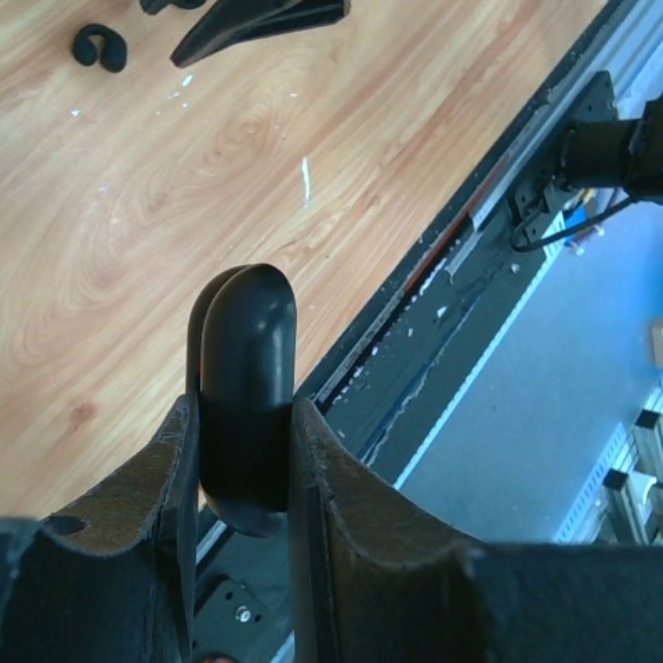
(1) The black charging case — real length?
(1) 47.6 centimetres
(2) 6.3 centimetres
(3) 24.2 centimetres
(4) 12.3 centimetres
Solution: (2) 6.3 centimetres
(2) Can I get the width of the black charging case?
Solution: 2.2 centimetres
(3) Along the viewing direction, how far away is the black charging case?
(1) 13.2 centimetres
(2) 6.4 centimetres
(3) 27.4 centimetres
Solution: (1) 13.2 centimetres
